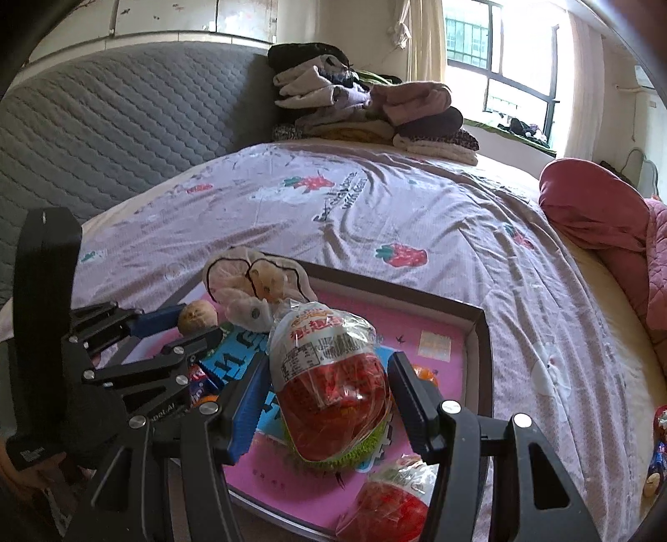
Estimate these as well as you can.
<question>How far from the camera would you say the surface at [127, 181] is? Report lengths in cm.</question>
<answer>53.5</answer>
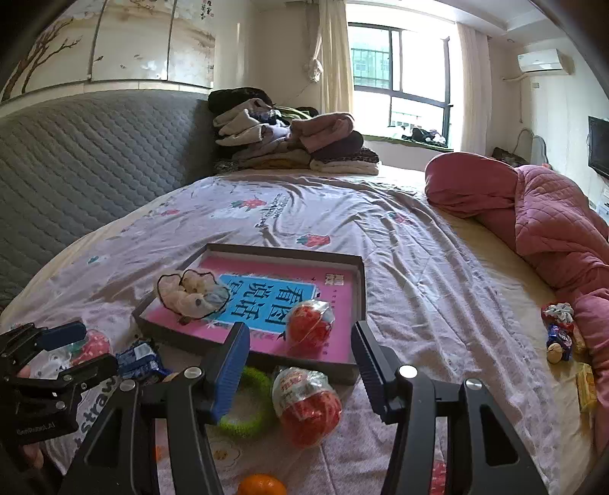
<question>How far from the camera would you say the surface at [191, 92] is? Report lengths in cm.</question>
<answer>110.3</answer>
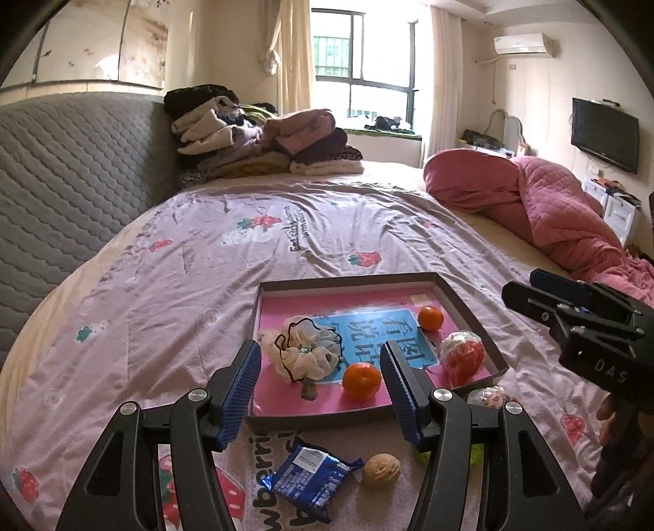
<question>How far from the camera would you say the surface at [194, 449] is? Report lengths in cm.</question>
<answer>5.1</answer>
